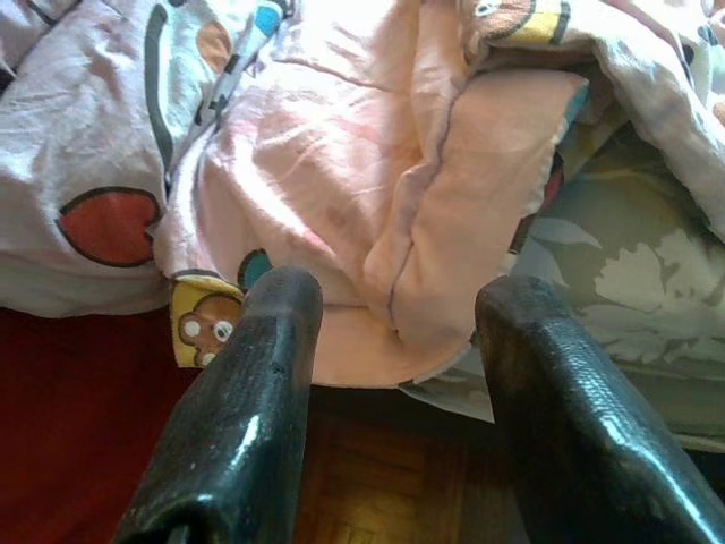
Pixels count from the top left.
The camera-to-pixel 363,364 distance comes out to 27 centimetres.
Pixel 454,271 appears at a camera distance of 22 centimetres.
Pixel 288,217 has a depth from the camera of 28 centimetres.
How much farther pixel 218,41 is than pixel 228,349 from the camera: 25 centimetres.
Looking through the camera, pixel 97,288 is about 31 centimetres away.
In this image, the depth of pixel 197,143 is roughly 31 centimetres.
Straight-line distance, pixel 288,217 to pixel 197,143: 9 centimetres.
